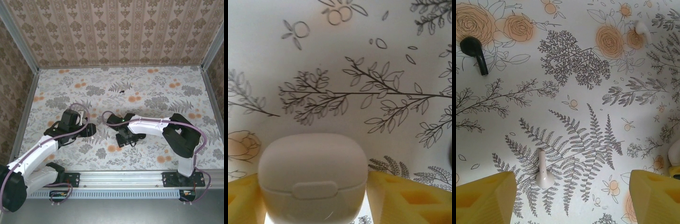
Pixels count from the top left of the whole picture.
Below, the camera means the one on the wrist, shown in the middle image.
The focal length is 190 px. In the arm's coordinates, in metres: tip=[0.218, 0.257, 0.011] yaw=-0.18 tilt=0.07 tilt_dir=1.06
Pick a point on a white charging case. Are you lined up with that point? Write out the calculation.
White charging case: pixel (313, 179)
Spot straight below the gripper: (318, 180)
Gap right in the image ≈ -0.002 m
Gap up in the image ≈ 0.016 m
Image right, in the arm's axes = (cos(yaw), sin(yaw)) = (cos(-0.18), sin(-0.18)) = (0.984, -0.179)
Image up, in the arm's axes = (-sin(yaw), cos(yaw)) = (0.179, 0.984)
Move = gap right * image right + gap up * image up = -0.002 * (0.984, -0.179) + 0.016 * (0.179, 0.984) = (0.001, 0.016) m
Goal = tip + move = (0.218, 0.257) + (0.001, 0.016) = (0.219, 0.273) m
Length of the move = sqrt(0.001^2 + 0.016^2) = 0.016 m
Lined up (within 0.02 m)? 0.016 < 0.02, so yes
